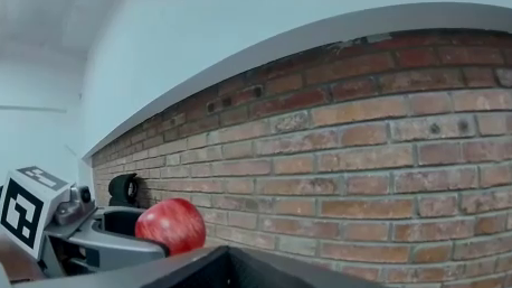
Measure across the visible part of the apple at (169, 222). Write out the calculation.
Physical size ≈ 6.7 cm
Edges: (146, 210), (204, 241)
Size in pixels = √((204 − 146)² + (241 − 210)²) = 66 px
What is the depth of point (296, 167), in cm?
43.9
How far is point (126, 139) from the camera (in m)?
1.065
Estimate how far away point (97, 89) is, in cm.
114.6
